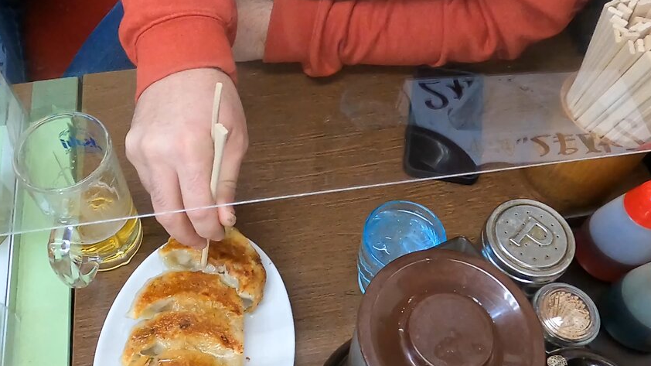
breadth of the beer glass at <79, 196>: 7.4 cm
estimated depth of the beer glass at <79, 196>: 57.7 cm
